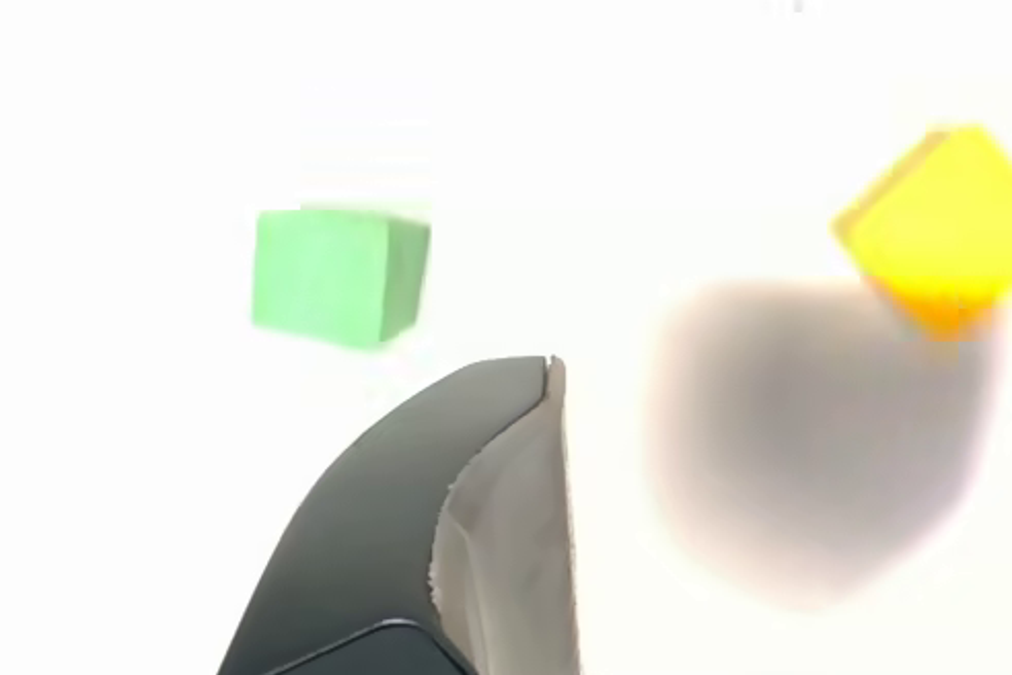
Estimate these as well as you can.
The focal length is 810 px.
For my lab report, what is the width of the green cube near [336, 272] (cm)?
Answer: about 4.8 cm
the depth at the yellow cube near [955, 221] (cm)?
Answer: about 21.1 cm
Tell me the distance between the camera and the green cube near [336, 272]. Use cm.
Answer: about 22.3 cm
